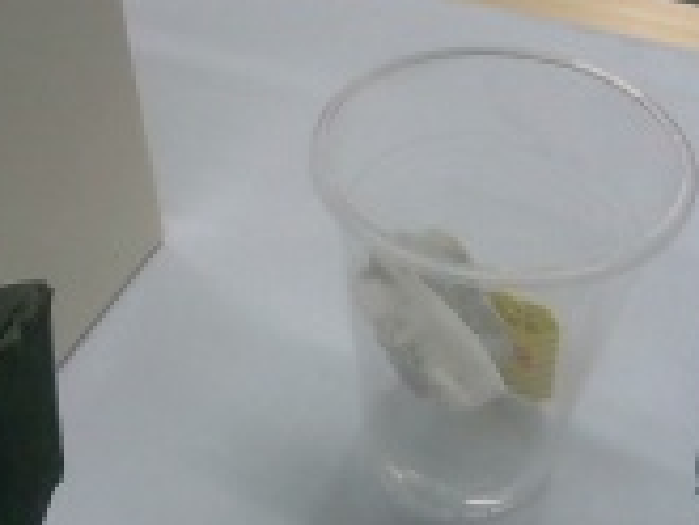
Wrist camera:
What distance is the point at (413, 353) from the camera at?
0.181 m
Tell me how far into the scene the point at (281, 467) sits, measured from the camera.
0.232 m
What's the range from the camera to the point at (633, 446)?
0.239 m
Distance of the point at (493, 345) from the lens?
0.168 m
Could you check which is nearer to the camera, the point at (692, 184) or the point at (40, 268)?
the point at (692, 184)
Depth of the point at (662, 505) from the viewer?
0.227 m
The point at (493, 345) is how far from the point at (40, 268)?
0.123 m
